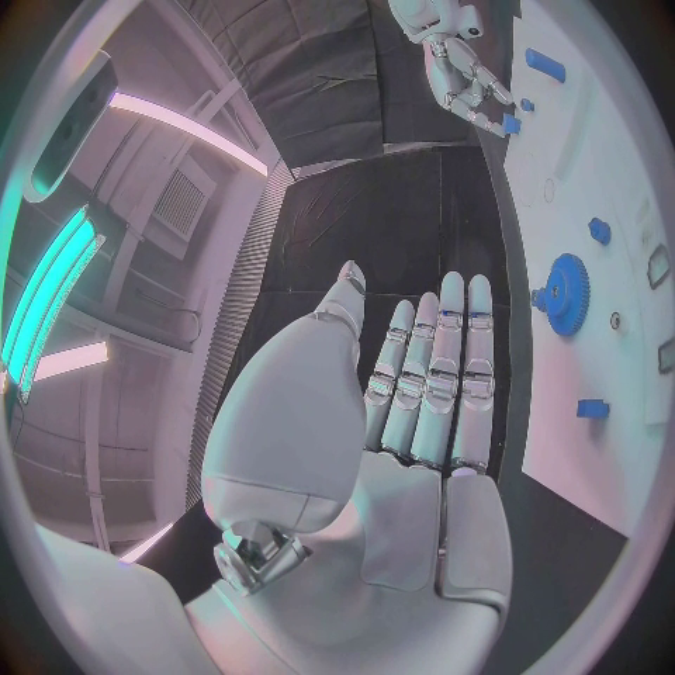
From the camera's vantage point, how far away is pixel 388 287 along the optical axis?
77.5 cm

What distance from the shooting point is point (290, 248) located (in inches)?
43.83

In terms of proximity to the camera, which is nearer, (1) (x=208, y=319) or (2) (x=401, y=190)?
(2) (x=401, y=190)

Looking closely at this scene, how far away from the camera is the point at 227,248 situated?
154.1 centimetres

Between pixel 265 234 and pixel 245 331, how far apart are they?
2.205 feet

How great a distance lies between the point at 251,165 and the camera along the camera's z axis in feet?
4.63

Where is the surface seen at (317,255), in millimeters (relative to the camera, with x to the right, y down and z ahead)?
(-129, -369, 998)

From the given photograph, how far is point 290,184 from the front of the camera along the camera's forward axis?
51.81 inches

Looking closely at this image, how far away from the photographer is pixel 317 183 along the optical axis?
1.17m

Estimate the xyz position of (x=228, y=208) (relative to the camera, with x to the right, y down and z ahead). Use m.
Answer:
(-1.257, -1.175, 1.736)

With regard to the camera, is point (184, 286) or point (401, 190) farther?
point (184, 286)

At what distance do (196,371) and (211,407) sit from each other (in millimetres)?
361

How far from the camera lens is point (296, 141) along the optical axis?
104.9 centimetres

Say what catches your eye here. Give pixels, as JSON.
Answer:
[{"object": "gear", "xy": [563, 294]}]

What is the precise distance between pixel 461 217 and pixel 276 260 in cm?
105.4

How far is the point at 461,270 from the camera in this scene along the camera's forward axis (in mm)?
624

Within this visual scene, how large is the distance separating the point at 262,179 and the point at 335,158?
107.7 cm

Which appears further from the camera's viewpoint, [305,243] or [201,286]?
[201,286]
